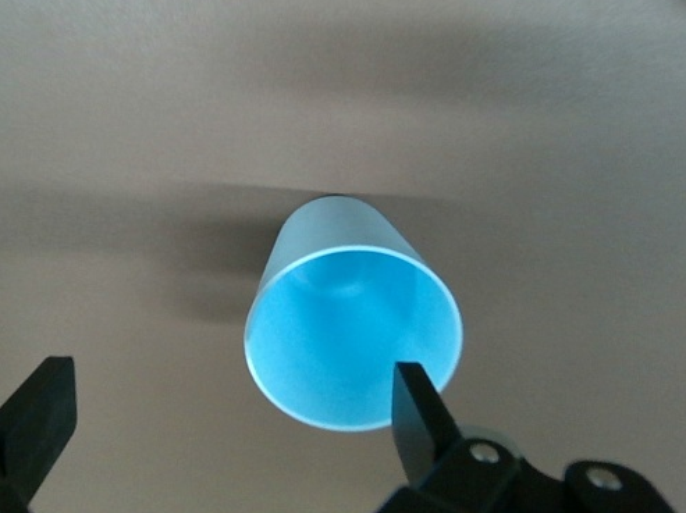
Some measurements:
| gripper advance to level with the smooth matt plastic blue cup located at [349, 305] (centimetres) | 10.3 |
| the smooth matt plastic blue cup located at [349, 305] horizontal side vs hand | right |
